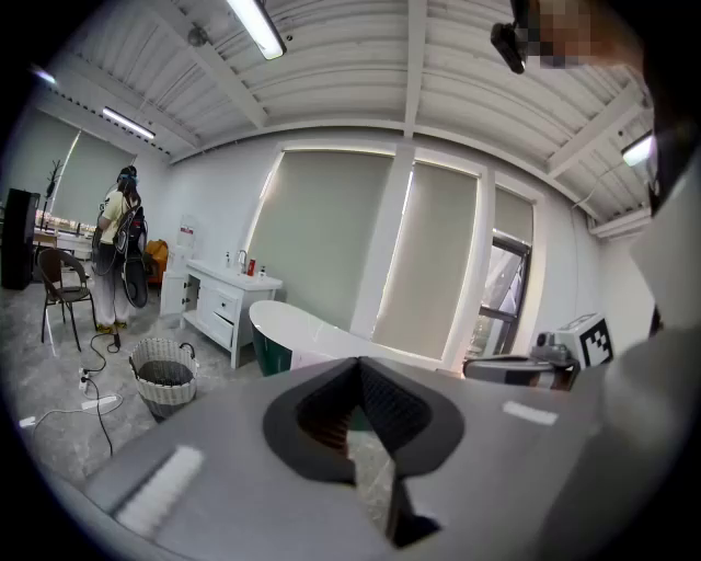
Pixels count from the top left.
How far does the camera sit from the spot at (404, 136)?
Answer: Approximately 1420 millimeters.
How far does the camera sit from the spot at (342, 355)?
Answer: Approximately 1444 millimeters.
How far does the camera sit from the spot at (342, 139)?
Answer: Approximately 1565 millimeters.
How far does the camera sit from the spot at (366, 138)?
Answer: Approximately 1509 millimeters.
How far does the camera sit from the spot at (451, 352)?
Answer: Approximately 1376 millimeters.
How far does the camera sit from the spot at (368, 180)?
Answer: Approximately 1684 millimeters.
